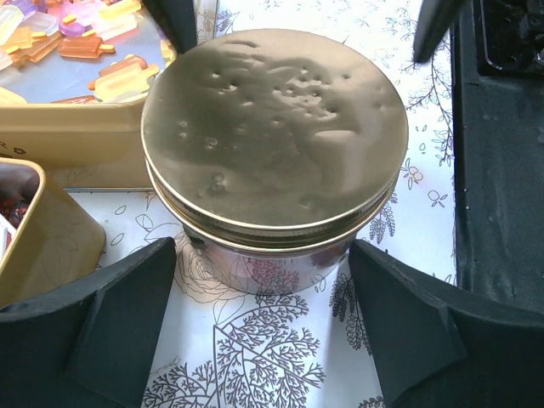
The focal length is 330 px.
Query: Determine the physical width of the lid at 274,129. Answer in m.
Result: 0.077 metres.
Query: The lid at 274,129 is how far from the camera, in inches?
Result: 3.8 inches.
